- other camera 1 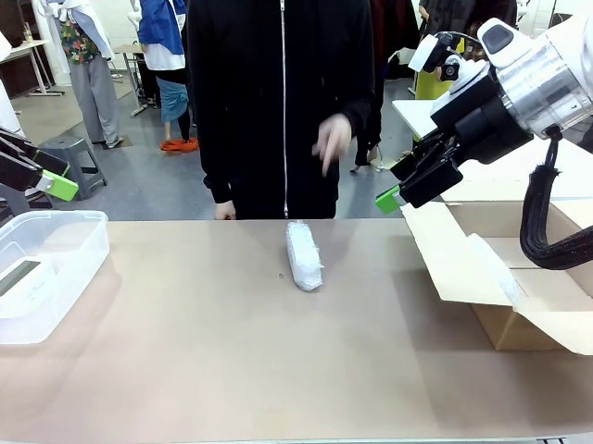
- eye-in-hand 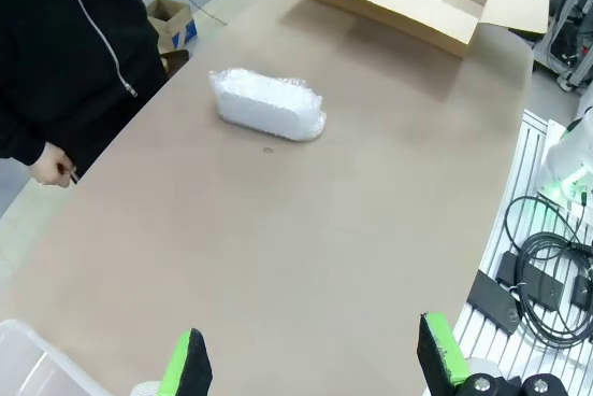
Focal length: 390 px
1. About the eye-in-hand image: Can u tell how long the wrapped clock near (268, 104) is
Approximately 17.2cm.
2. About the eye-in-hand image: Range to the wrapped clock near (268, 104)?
Approximately 52.8cm.
